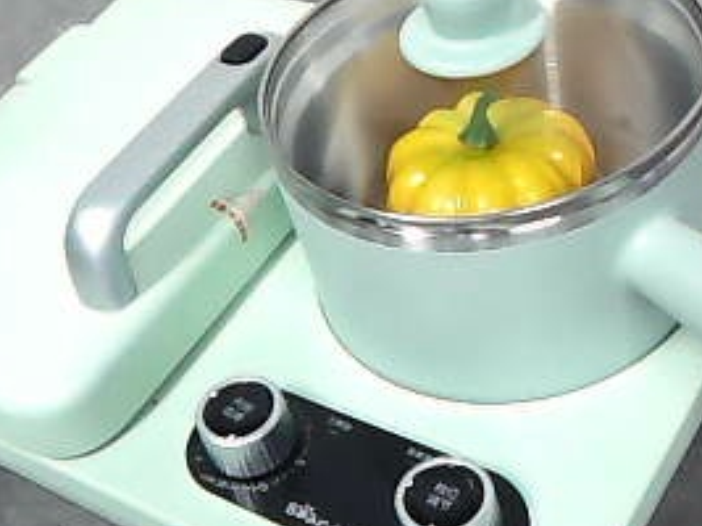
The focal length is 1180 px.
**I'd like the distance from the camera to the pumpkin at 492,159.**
It's 17.4 inches away.

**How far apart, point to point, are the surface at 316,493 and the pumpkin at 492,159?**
Best guess: 5.5 inches.

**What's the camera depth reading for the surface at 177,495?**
The surface at 177,495 sits about 16.6 inches away.

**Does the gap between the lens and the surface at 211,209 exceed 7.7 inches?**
Yep

